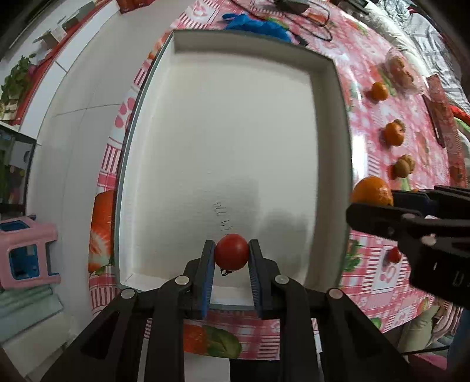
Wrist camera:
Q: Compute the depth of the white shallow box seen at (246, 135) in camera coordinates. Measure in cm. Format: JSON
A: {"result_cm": 17.5}
